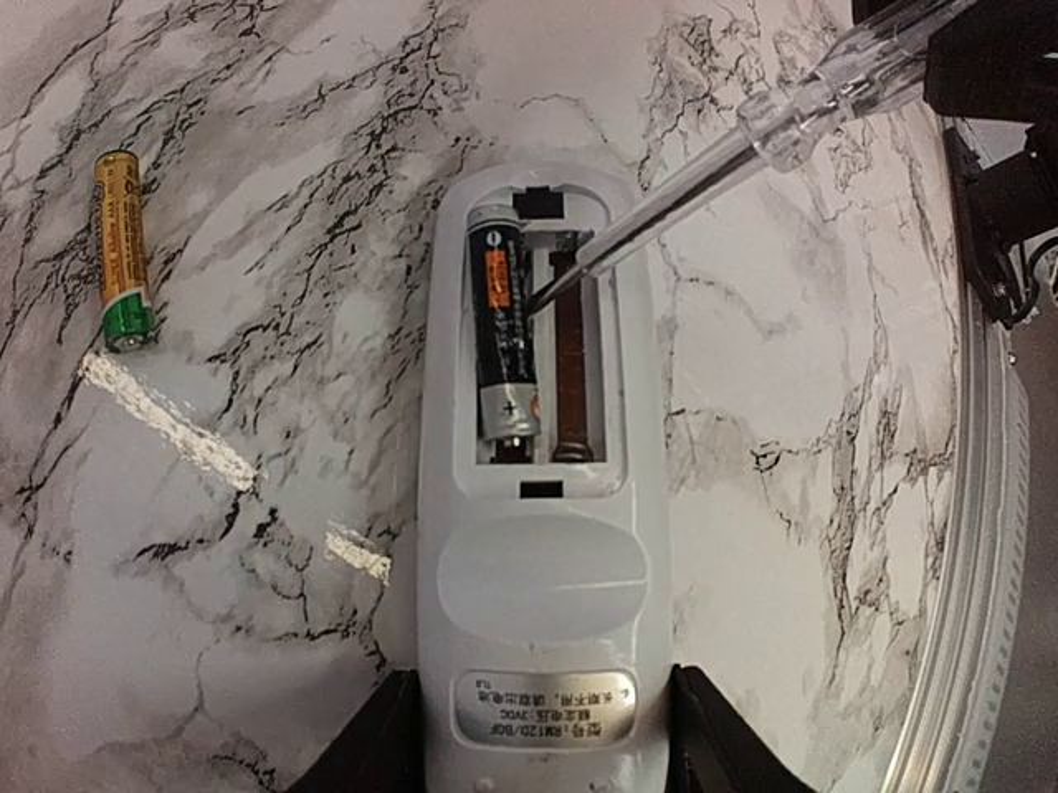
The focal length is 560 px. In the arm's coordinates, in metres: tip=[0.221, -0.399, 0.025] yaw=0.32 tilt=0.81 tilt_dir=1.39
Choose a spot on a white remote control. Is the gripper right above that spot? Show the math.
White remote control: pixel (538, 579)
Spot straight below the gripper: (544, 698)
Error right in the picture ≈ -0.008 m
Error up in the picture ≈ 0.023 m
Picture right, in the arm's axes = (cos(yaw), sin(yaw)) = (cos(0.32), sin(0.32)) = (0.949, 0.315)
Picture up, in the arm's axes = (-sin(yaw), cos(yaw)) = (-0.315, 0.949)
Move = error right × picture right + error up × picture up = -0.008 × (0.949, 0.315) + 0.023 × (-0.315, 0.949) = (-0.015, 0.019) m
Target = tip + move = (0.221, -0.399) + (-0.015, 0.019) = (0.206, -0.380) m
Distance to move = √((-0.015)² + 0.019²) = 0.024 m
Lined up (within 0.02 m)? 0.024 ≥ 0.02, so no
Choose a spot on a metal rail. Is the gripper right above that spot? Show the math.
Metal rail: pixel (976, 496)
Spot straight below the gripper: (544, 698)
Error right in the picture ≈ 0.255 m
Error up in the picture ≈ 0.039 m
Picture right, in the arm's axes = (cos(yaw), sin(yaw)) = (cos(0.32), sin(0.32)) = (0.949, 0.315)
Picture up, in the arm's axes = (-sin(yaw), cos(yaw)) = (-0.315, 0.949)
Move = error right × picture right + error up × picture up = 0.255 × (0.949, 0.315) + 0.039 × (-0.315, 0.949) = (0.230, 0.117) m
Target = tip + move = (0.221, -0.399) + (0.230, 0.117) = (0.451, -0.282) m
Distance to move = √(0.230² + 0.117²) = 0.258 m
Lined up (within 0.02 m)? 0.258 ≥ 0.02, so no
